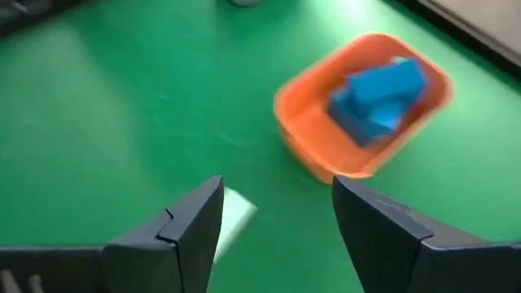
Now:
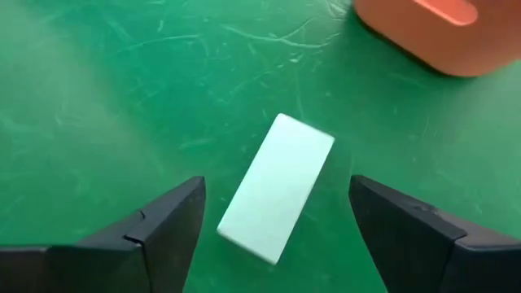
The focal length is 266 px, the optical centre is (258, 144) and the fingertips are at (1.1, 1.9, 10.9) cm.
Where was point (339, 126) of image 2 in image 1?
[261, 202]
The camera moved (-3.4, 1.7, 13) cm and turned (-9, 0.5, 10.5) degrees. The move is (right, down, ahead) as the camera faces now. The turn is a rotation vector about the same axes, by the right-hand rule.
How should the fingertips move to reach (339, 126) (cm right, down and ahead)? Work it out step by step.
Same point in image 1: (261, 202)
Lens distortion: small
Corrected for the turn = (261, 202) rotated by (9, -0.5, -10.5) degrees = (265, 158)
Parallax in x = 265 − 339 = -74 px
Pixels from centre = 265 − 258 = 7 px
Depth = (focal length × move right − pixels from centre × move ahead) ÷ parallax = (266 × (-3.4) − 7 × 13) ÷ (-74) = (-904.4 − 91) ÷ (-74) = -995.4 ÷ (-74) = 13.5 cm
Right of the camera = (x − centre x) × depth ÷ focal length = (339 − 258) × 13.5 ÷ 266 = 4.1 cm
Down from the camera = (y − centre y) × depth ÷ focal length = (126 − 144) × 13.5 ÷ 266 = -0.9 cm
Offset = (right, down, depth) − fingertips = (4.1, -0.9, 13.5) − (1.1, 1.9, 10.9) = (3.0, -2.8, 2.6) cm
If I closed now, would that point be between the fingertips? no
